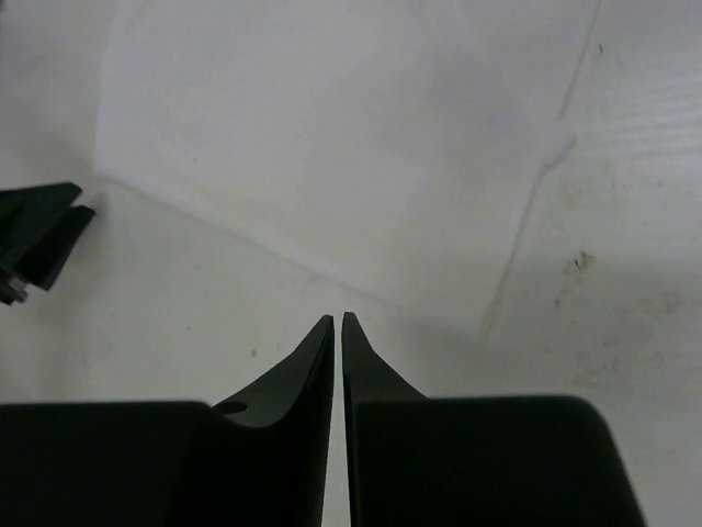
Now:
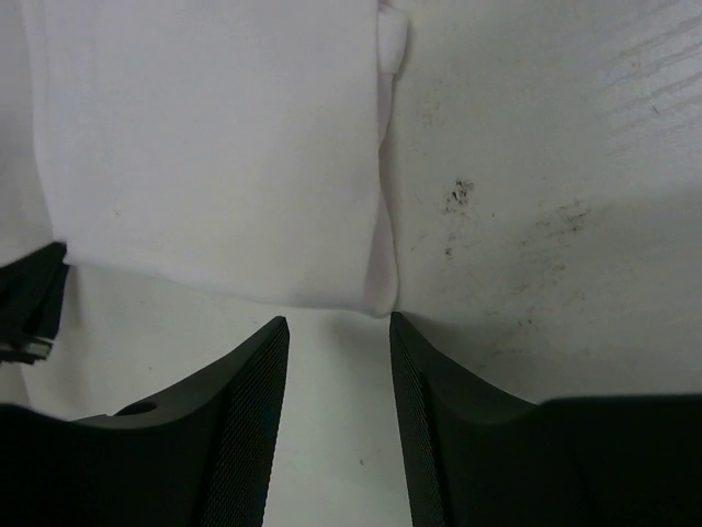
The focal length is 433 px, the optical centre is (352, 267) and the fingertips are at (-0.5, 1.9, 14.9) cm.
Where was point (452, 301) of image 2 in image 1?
[549, 339]
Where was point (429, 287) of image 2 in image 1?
[531, 322]
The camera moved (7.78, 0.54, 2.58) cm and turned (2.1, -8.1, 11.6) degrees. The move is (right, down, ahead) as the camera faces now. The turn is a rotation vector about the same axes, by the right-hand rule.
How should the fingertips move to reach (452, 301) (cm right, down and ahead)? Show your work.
Match in image 1: (549, 339)
Lens distortion: small
With the camera's turn undone = (549, 339) rotated by (-2.1, 8.1, -11.6) degrees = (643, 311)
Shift in x = 643 - 452 = 191 px
Pixels from centre = 643 - 352 = 291 px
Depth = (focal length * move right - pixels from centre * move ahead) / shift = (433 * 7.78 - 291 * 2.58) / 191 = (3368.74 - 750.78) / 191 = 2617.96 / 191 = 13.7 cm
Right of the camera = (x - centre x) * depth / focal length = (452 - 352) * 13.7 / 433 = 3.2 cm
Down from the camera = (y - centre y) * depth / focal length = (301 - 267) * 13.7 / 433 = 1.1 cm
From the fingertips = (right, down, depth) - fingertips = (3.2, 1.1, 13.7) - (-0.5, 1.9, 14.9) = (3.7, -0.8, -1.2) cm
If I closed now, would that point be between the fingertips? maybe
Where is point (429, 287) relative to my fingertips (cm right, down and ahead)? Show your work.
Match in image 1: (531, 322)
Lens distortion: small
With the camera's turn undone = (531, 322) rotated by (-2.1, 8.1, -11.6) degrees = (618, 296)
Shift in x = 618 - 429 = 189 px
Pixels from centre = 618 - 352 = 266 px
Depth = (focal length * move right - pixels from centre * move ahead) / shift = (433 * 7.78 - 266 * 2.58) / 189 = (3368.74 - 686.28) / 189 = 2682.46 / 189 = 14.2 cm
Right of the camera = (x - centre x) * depth / focal length = (429 - 352) * 14.2 / 433 = 2.5 cm
Down from the camera = (y - centre y) * depth / focal length = (287 - 267) * 14.2 / 433 = 0.7 cm
From the fingertips = (right, down, depth) - fingertips = (2.5, 0.7, 14.2) - (-0.5, 1.9, 14.9) = (3.0, -1.2, -0.7) cm
If I closed now, would that point be between the fingertips? maybe
